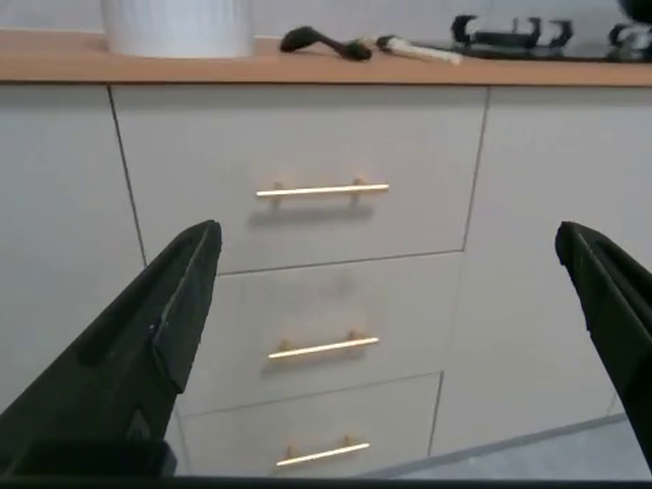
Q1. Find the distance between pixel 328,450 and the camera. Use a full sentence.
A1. Pixel 328,450 sits 77.7 centimetres from the camera.

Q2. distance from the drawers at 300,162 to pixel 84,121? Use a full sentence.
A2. A string stretched from the drawers at 300,162 to pixel 84,121 would measure 21.2 centimetres.

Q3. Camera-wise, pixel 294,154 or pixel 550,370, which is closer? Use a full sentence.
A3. Of the two, pixel 294,154 and pixel 550,370, the one nearest the camera is pixel 294,154.

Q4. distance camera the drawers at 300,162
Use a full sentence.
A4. From the viewpoint of this photo, the drawers at 300,162 is 50.2 centimetres away.

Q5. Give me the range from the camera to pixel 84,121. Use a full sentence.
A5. The distance from the camera to pixel 84,121 is 43.7 centimetres.

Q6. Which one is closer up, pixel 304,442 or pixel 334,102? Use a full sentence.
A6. Measured from the camera, the closer of pixel 304,442 and pixel 334,102 is pixel 334,102.

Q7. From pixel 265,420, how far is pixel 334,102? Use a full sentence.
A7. As the crow flies, pixel 265,420 to pixel 334,102 is 49.4 centimetres.

